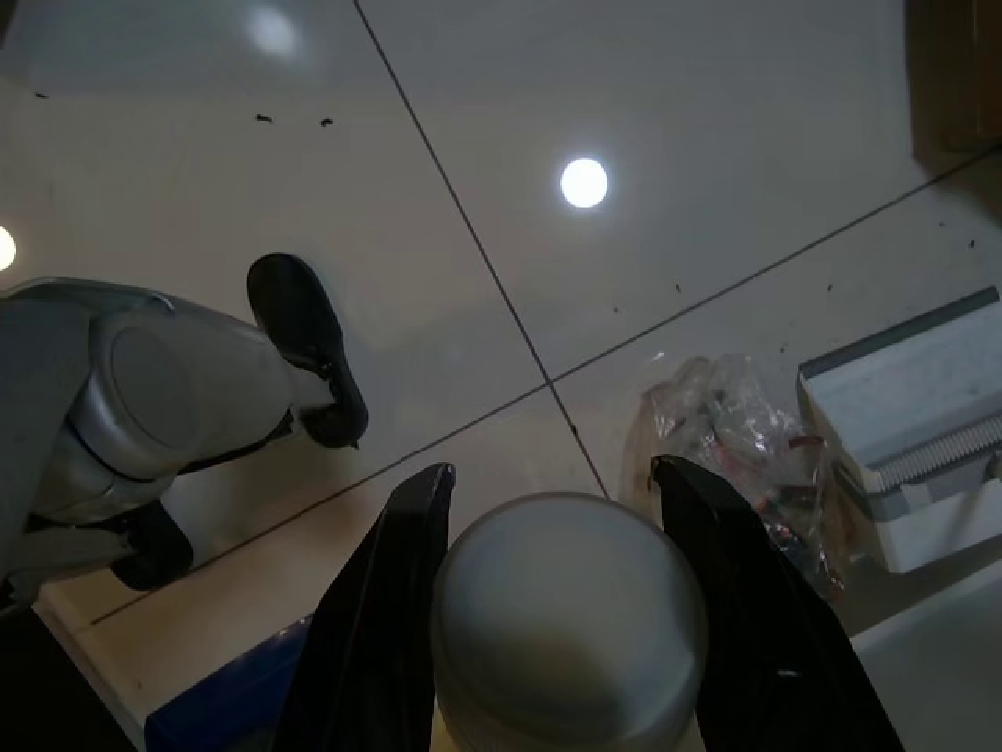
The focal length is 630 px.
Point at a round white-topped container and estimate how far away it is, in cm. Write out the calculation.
Position in the image: (567, 619)
Edge pixels: (431, 621), (706, 621)
Size in the image = 706 − 431 = 275 px
Physical size ≈ 3.6 cm
Distance = focal length × physical size ÷ size in the image = 630 × 3.6 ÷ 275 = 8.2 cm
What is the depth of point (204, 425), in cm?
28.1
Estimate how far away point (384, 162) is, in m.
0.569
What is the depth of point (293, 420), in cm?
43.7
